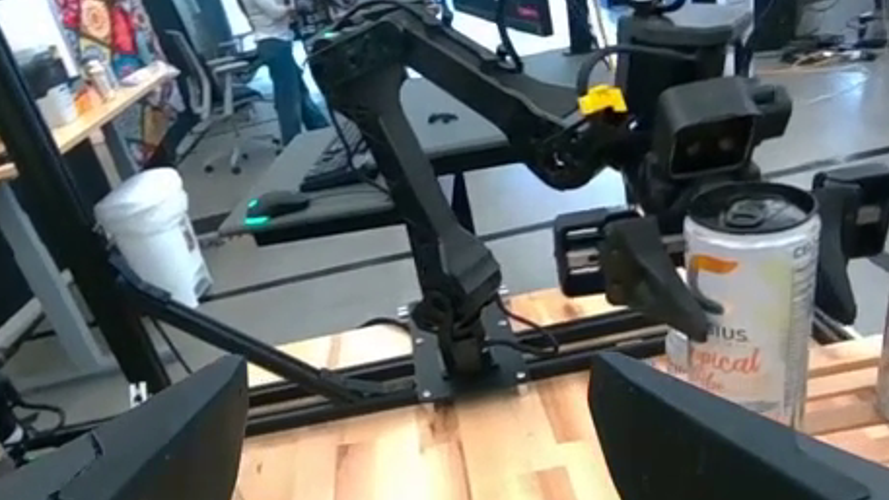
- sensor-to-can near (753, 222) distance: 12.4 in
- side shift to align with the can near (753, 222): right 7.3 in
